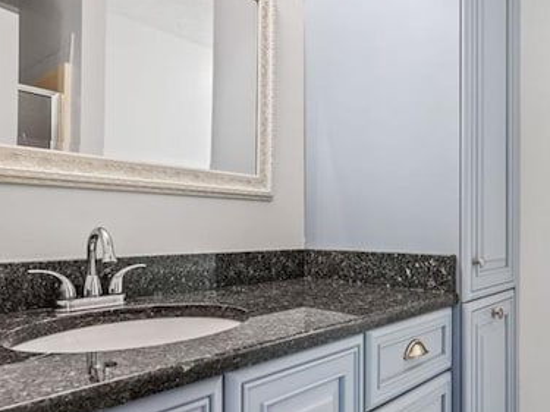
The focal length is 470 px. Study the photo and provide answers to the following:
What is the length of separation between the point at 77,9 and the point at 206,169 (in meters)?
0.50

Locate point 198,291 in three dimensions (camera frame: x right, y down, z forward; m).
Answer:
(-0.21, 0.24, 1.33)

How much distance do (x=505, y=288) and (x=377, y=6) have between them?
39.1 inches

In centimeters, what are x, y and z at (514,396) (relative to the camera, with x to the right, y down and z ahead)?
(81, 64, 151)

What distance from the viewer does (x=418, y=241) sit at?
1351 mm

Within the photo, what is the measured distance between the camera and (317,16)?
1.67 metres

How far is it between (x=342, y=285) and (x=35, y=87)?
3.12ft

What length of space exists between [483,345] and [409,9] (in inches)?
40.2

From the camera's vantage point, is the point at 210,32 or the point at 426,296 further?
the point at 210,32

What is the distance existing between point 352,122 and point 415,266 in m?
0.52

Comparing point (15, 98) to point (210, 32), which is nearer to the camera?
point (15, 98)

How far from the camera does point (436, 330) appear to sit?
46.2 inches

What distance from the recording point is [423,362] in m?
1.12

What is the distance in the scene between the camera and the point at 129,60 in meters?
1.24

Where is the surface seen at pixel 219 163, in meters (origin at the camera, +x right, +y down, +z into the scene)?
(-0.16, -0.13, 1.44)

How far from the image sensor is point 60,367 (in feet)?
2.01

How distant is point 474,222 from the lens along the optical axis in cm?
131

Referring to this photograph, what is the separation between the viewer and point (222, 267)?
4.59 ft

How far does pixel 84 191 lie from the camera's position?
114 cm

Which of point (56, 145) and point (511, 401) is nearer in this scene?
point (56, 145)

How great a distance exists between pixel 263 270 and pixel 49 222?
2.13 feet
